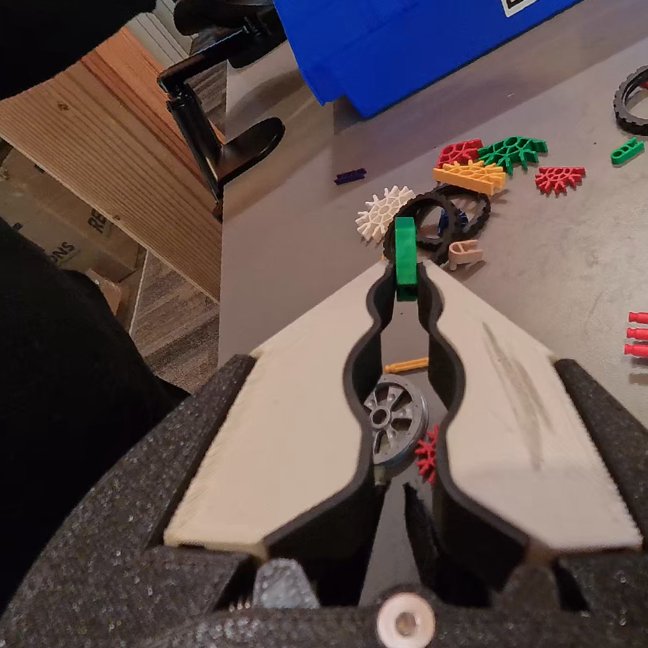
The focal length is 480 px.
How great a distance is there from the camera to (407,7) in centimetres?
28.3

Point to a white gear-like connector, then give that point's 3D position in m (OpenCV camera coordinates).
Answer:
(382,212), at (0.036, -0.064, 0.270)

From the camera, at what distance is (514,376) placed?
0.086m

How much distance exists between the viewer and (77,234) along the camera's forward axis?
2.700 metres

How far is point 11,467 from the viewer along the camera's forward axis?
0.223 m

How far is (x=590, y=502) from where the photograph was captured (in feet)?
0.207

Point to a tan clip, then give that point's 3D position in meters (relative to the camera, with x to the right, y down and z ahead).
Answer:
[466, 253], at (0.067, -0.032, 0.210)

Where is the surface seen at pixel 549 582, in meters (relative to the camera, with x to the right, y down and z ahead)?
(0.028, 0.031, 0.055)

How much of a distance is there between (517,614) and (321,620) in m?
0.021

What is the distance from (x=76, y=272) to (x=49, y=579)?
315 mm

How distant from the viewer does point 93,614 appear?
62 mm

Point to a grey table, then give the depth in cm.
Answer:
(550, 302), 18.1 cm

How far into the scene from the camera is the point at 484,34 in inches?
11.64

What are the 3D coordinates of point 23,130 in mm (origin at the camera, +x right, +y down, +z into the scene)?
(-372, -250, 696)

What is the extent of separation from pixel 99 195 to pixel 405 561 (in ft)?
2.439

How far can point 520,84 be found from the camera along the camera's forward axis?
0.269m

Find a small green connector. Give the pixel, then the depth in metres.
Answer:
(404, 249), 0.138 metres
